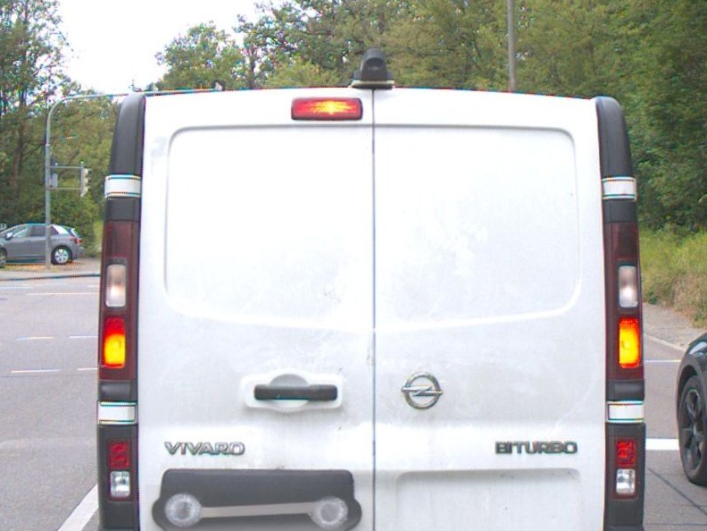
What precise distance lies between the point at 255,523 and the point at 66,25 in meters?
65.7

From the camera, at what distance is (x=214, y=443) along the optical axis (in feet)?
15.0

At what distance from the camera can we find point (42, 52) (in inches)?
2636

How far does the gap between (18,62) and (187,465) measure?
214ft

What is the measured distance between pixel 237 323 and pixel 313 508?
626mm

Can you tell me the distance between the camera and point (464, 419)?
464 cm

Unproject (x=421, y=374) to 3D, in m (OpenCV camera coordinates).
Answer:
(0.22, 0.33, 4.62)

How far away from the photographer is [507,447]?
464 cm

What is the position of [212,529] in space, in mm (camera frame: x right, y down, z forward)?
(-440, 785, 4540)

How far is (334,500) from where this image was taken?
457 cm

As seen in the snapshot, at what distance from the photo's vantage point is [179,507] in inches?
181

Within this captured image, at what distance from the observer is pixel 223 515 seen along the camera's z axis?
4610 millimetres

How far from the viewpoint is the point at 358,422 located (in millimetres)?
4614

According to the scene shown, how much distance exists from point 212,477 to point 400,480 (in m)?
0.59

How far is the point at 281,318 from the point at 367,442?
47cm

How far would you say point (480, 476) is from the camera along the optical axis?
182 inches

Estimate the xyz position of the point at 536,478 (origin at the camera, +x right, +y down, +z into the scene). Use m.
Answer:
(0.59, 0.65, 4.64)

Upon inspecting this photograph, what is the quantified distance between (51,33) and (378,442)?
217 ft
